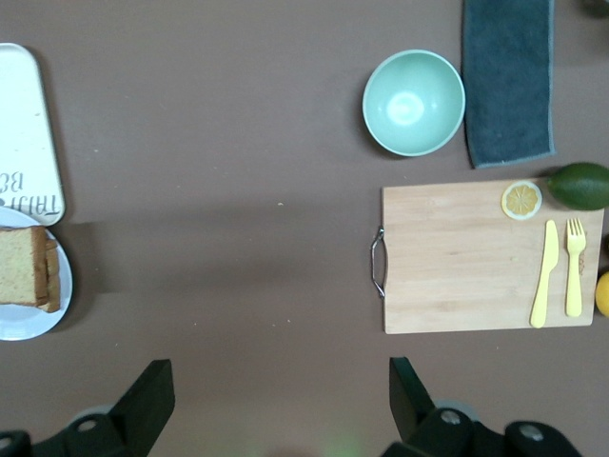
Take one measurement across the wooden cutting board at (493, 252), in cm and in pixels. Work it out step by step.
Physical size ≈ 23.6 cm
Opposite edges: (491, 182), (496, 329)
Size in the image = √((496 - 491)² + (329 - 182)²) = 147 px
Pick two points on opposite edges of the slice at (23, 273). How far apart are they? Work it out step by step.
Physical size ≈ 10.7 cm
Opposite edges: (23, 228), (23, 304)
Size in the image = 304 - 228 = 76 px
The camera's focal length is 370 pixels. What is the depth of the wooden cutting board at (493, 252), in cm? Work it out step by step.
Distance = focal length · physical size / size in the image = 370 · 23.6 / 147 = 59.4 cm
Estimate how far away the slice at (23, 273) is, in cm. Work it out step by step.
Distance = focal length · physical size / size in the image = 370 · 10.7 / 76 = 52.1 cm
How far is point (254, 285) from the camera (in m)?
0.594
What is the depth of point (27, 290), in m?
0.519
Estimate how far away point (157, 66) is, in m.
0.528
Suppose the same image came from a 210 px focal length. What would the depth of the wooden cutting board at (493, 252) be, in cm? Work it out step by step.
Distance = focal length · physical size / size in the image = 210 · 23.6 / 147 = 33.7 cm
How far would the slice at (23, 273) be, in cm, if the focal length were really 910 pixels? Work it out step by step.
Distance = focal length · physical size / size in the image = 910 · 10.7 / 76 = 128.1 cm
